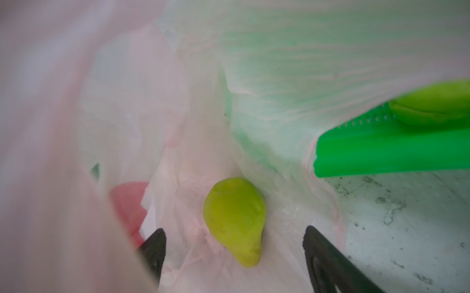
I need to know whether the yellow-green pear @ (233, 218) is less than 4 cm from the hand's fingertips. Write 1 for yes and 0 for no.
0
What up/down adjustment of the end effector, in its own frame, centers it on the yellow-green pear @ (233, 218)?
4.8 cm down
